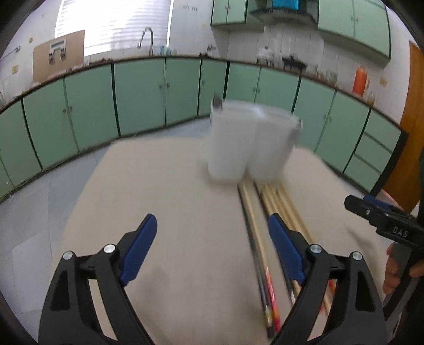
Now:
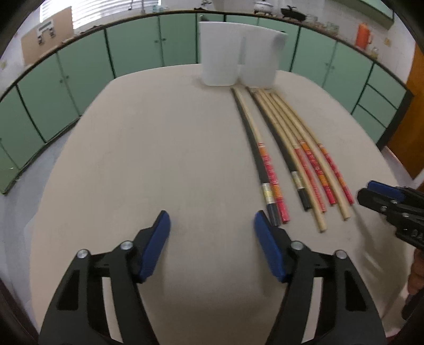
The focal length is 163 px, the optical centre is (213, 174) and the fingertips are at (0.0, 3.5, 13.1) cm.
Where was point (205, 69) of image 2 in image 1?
[213, 164]
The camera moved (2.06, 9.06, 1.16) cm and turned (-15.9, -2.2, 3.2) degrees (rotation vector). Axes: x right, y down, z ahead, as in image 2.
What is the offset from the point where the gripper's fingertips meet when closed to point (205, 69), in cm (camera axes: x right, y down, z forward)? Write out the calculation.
Same point in image 1: (213, 164)
Lens distortion: too large to triangulate
Depth by eye ≈ 24.1 cm
Right of the camera ≈ -1.3 cm
Down from the camera ≈ -18.2 cm
From the fingertips = (right, down, depth) - fingertips = (-1.3, -18.2, 24.1) - (0.0, 3.5, 13.1) = (-1.3, -21.7, 11.0) cm
Would the fingertips close on that exact spot? no
